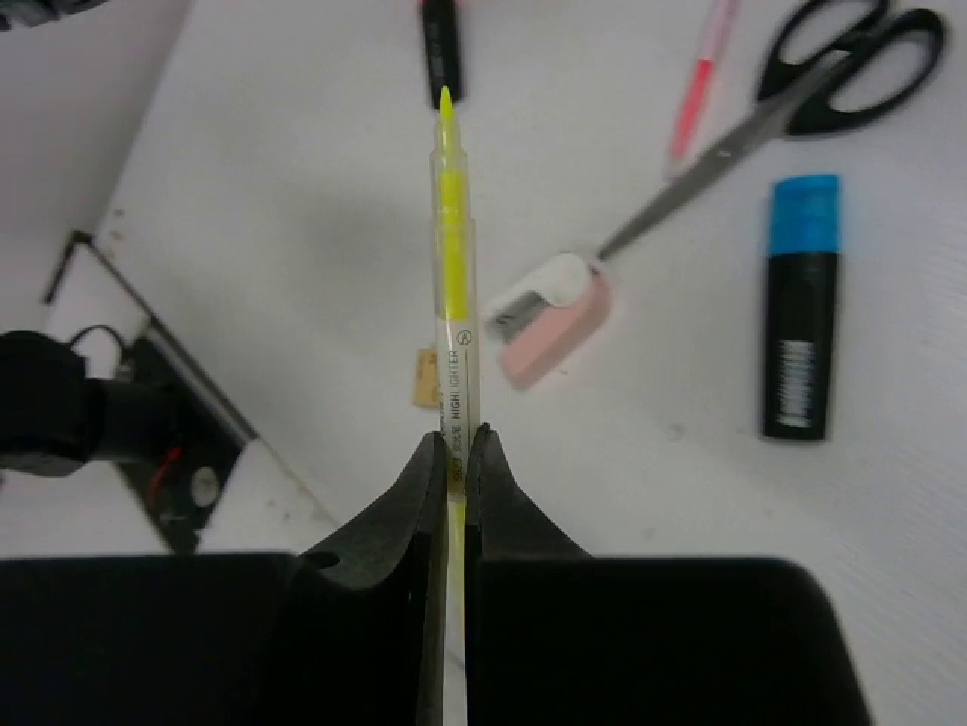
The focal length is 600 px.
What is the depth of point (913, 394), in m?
0.215
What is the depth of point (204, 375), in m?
0.476
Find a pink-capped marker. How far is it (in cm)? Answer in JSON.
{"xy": [686, 127], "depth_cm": 27.8}
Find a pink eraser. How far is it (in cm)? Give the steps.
Location: (559, 328)
Endpoints: (507, 376), (609, 286)
Size in pixels = √((609 - 507)² + (376 - 286)²) = 136 px
True size ≈ 6.4 cm
Depth = focal length × true size / size in pixels = 600 × 6.4 / 136 = 28.2 cm
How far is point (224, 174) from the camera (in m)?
0.507
